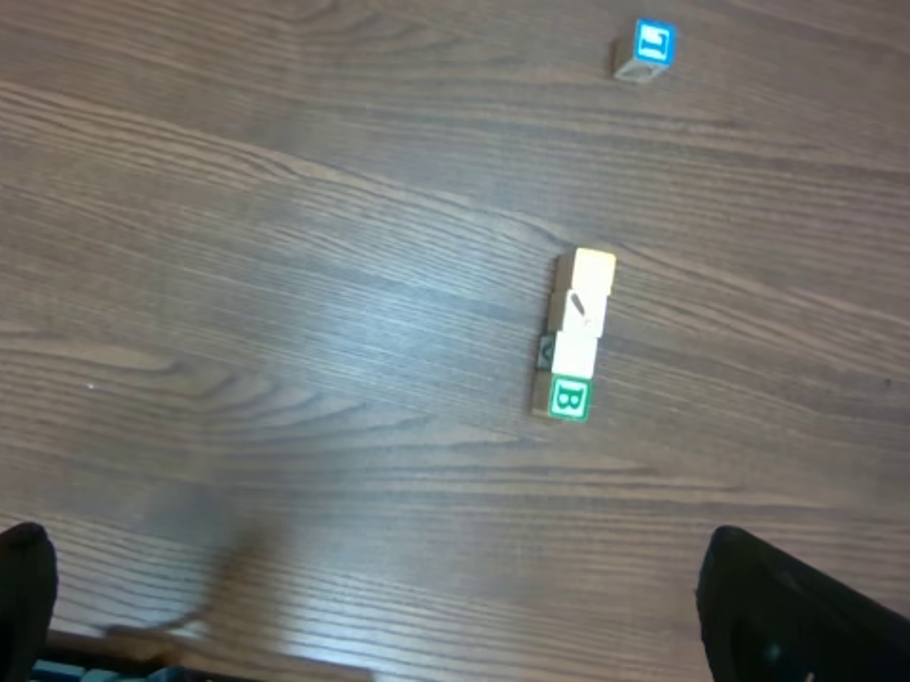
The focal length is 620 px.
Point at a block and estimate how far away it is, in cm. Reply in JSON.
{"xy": [645, 48], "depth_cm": 44.4}
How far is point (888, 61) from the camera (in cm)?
50.5
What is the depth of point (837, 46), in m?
0.500
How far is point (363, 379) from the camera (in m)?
0.440
